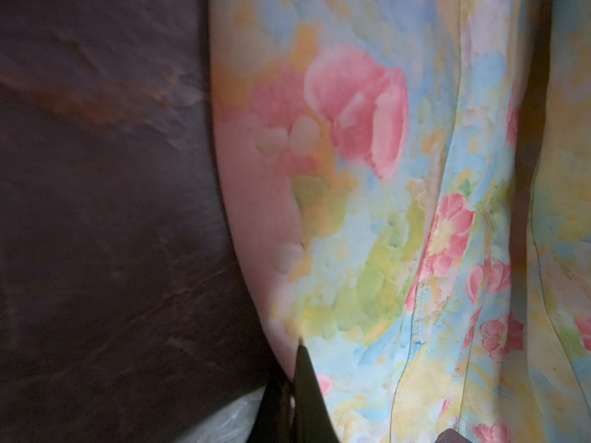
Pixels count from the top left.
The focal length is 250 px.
The TCP must translate sideways to align with the cloth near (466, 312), by 12.5 centimetres right.
Only counting the approach direction, the cloth is forward of the fingertip plane by 6.9 centimetres.
